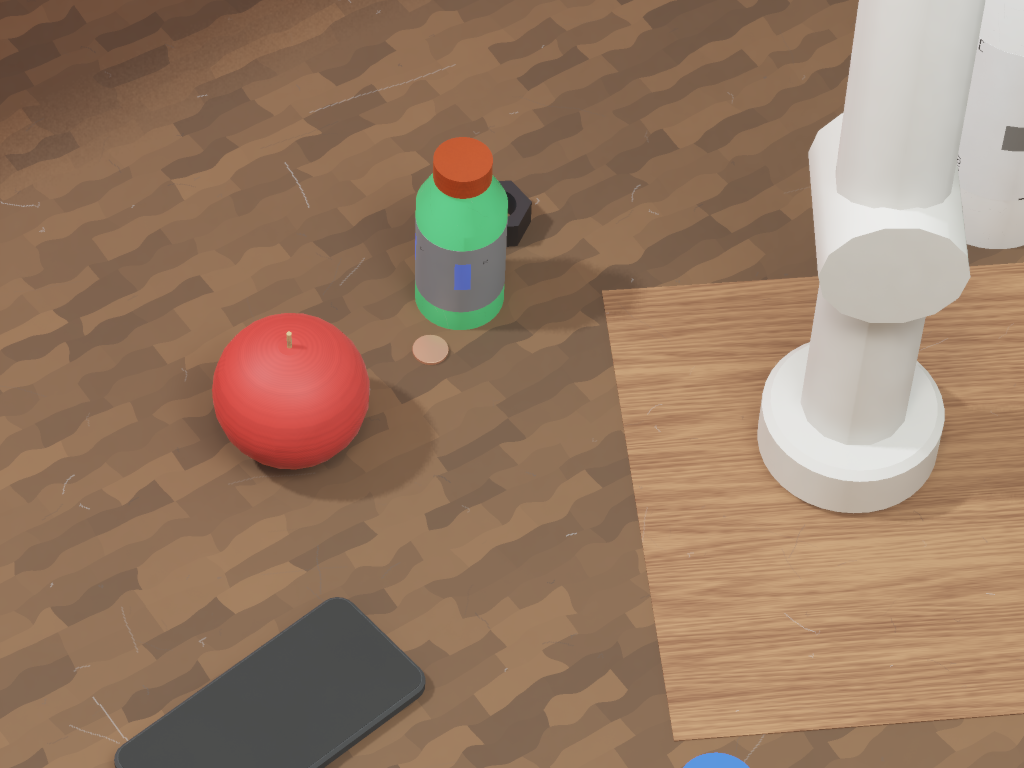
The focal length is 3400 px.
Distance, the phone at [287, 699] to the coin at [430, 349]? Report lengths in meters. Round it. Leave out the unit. 0.2
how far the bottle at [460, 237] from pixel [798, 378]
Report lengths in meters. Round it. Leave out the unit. 0.2
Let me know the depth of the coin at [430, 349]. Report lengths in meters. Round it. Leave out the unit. 1.8
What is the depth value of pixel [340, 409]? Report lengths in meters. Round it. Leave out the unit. 1.7
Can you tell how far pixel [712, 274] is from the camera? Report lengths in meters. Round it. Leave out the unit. 1.8
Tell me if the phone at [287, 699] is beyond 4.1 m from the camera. Nope
